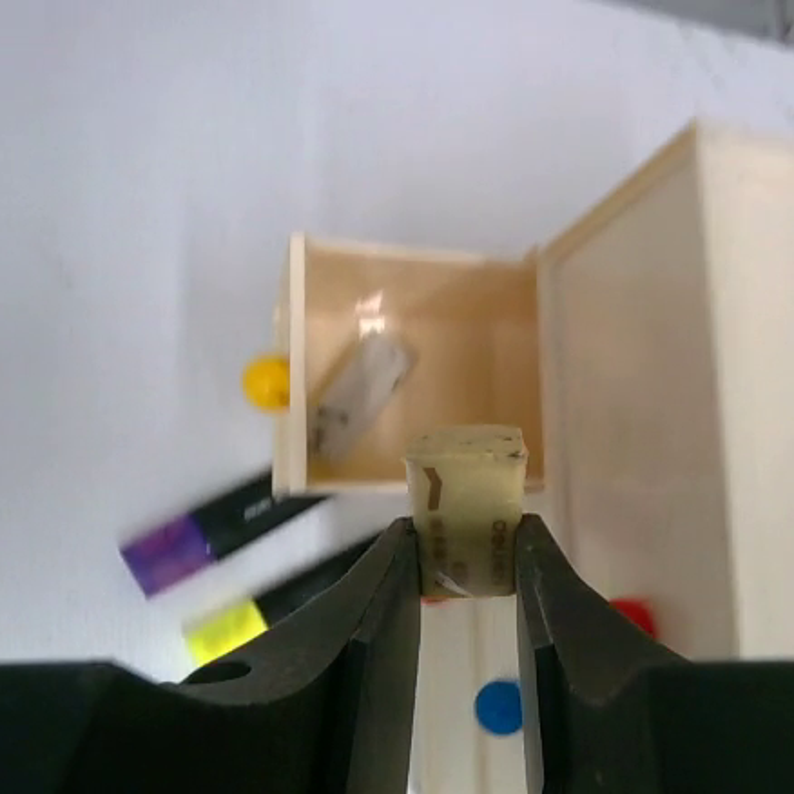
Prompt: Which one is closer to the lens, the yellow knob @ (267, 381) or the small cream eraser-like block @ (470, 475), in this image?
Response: The nearer one is the small cream eraser-like block.

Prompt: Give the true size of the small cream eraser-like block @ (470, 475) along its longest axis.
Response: Roughly 34 mm.

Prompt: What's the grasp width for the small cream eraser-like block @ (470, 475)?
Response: Around 21 mm, I'd say.

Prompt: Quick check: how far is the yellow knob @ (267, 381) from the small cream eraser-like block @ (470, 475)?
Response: My estimate is 121 mm.

